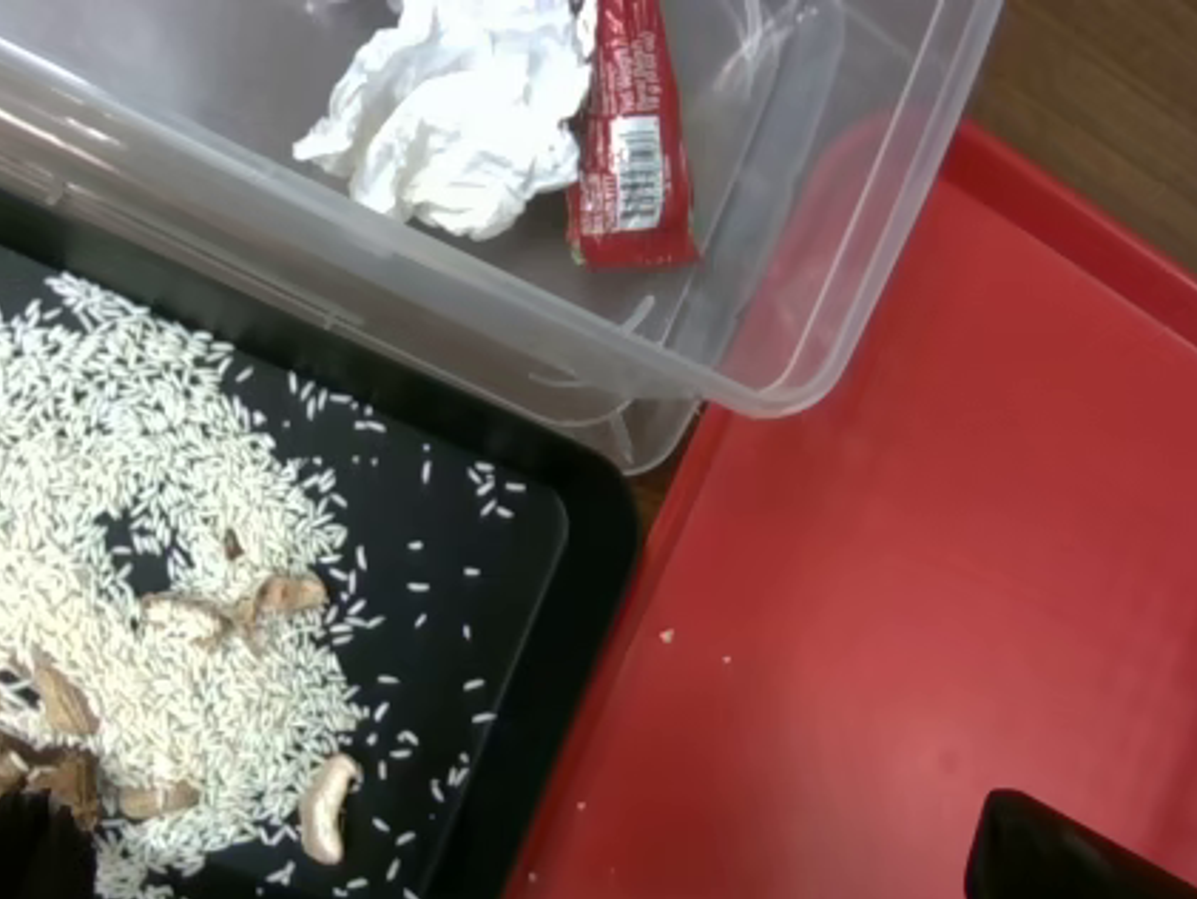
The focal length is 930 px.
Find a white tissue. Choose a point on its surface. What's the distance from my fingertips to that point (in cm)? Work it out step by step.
Where the fingertips would meet: at (520, 842), depth ≈ 9.5 cm
White tissue: at (444, 137), depth ≈ 26.1 cm
Ahead = object depth − fingertip depth = 26.1 − 9.5 = 16.6 cm
Right of the fingertips ≈ -2.3 cm
Down from the fingertips ≈ -14.1 cm
Straight-line distance = √(ahead² + right² + down²) = √(16.6² + (-2.3)² + (-14.1)²) = 21.9 cm
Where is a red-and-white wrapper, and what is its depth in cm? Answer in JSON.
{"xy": [632, 189], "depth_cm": 27.9}
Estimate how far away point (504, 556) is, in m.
0.300
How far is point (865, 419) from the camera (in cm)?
33.1
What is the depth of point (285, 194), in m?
0.186
